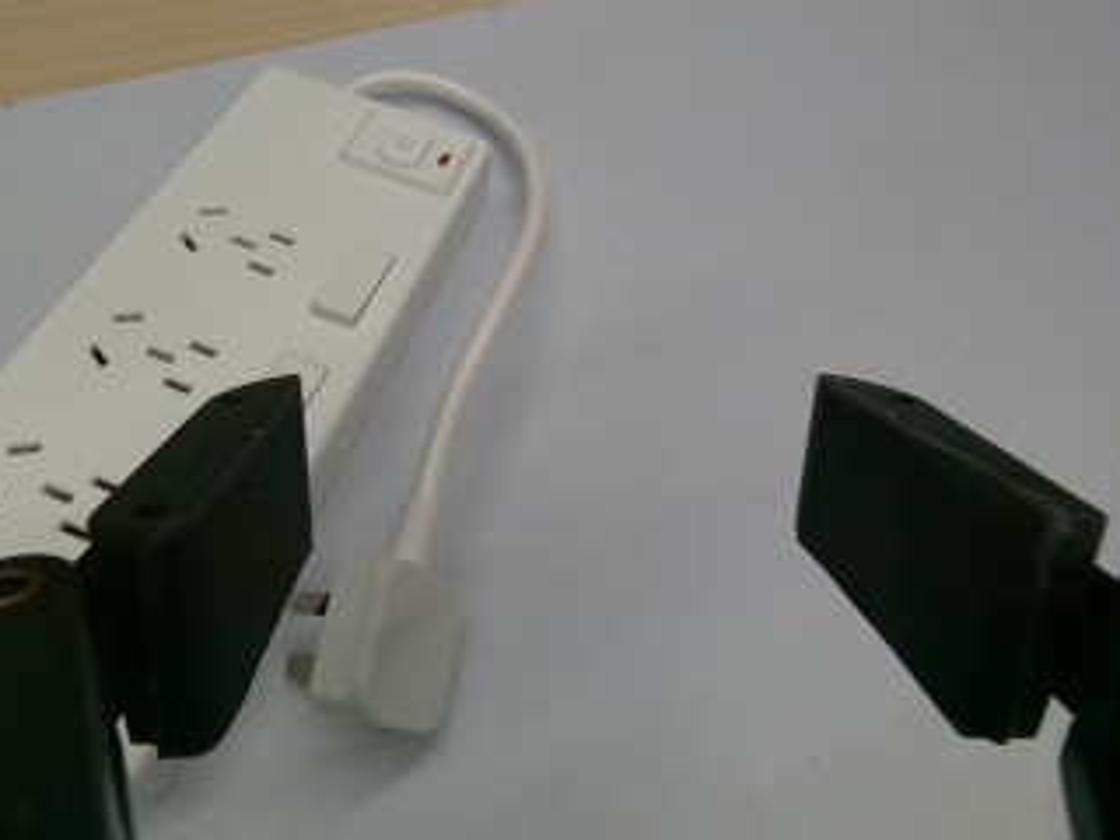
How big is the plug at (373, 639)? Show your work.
Physical size ≈ 3.4 cm
Opposite edges: (368, 721), (378, 560)
Size in the image = sqrt((378 - 368)^2 + (721 - 560)^2) = 161 px
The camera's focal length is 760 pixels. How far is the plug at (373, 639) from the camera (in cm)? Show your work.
Distance from the camera = focal length * physical size / size in the image = 760 * 3.4 / 161 = 16.0 cm
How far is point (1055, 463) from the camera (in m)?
0.251
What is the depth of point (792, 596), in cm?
21.7
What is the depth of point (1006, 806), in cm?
19.6
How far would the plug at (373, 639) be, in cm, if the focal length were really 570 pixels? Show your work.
Distance from the camera = focal length * physical size / size in the image = 570 * 3.4 / 161 = 12.0 cm
